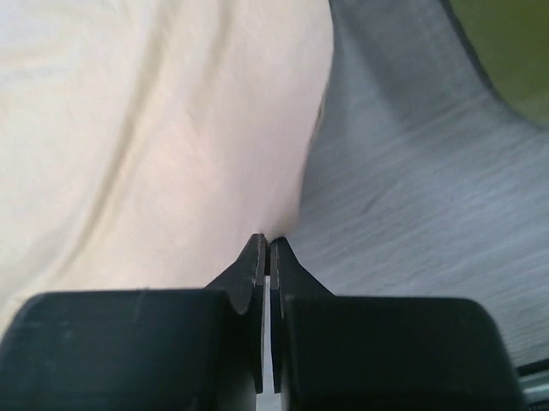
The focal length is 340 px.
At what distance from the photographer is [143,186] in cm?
29.9

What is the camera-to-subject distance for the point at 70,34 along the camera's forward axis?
30.1cm

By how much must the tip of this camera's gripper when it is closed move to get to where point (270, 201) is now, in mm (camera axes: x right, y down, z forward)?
(-1, -21, 119)

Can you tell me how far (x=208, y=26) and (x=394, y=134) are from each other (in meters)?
0.167

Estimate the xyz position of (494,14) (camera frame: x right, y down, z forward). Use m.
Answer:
(0.137, -0.119, 0.209)

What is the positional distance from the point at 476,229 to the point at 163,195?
247 millimetres

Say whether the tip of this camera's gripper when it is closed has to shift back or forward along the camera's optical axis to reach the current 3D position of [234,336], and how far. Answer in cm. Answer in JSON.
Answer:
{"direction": "back", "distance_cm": 10.2}

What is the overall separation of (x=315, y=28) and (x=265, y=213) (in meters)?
0.143

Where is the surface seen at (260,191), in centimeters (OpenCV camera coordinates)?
(-1.2, -1.1, 27.0)

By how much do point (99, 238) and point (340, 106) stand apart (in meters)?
0.250

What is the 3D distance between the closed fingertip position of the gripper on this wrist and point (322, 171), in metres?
0.120

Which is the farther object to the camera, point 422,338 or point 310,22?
point 310,22

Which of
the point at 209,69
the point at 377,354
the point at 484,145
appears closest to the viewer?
the point at 377,354

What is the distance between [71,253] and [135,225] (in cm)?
8.5

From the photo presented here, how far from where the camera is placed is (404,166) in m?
0.238

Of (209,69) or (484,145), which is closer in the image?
(484,145)

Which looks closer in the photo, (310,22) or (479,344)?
(479,344)

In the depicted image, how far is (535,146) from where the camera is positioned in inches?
8.44

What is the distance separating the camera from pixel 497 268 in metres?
0.229

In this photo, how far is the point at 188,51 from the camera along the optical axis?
27.2 centimetres

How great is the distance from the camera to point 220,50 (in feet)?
0.867

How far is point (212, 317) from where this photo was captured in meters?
0.037

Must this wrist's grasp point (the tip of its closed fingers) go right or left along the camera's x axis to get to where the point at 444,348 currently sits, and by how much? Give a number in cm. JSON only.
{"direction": "right", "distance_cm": 1.9}

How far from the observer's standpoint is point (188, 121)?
0.280 metres

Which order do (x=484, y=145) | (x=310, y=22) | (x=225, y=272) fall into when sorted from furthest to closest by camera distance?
(x=310, y=22), (x=484, y=145), (x=225, y=272)

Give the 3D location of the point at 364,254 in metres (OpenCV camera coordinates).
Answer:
(0.067, 0.037, 0.253)

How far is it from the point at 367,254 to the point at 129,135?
0.745 feet
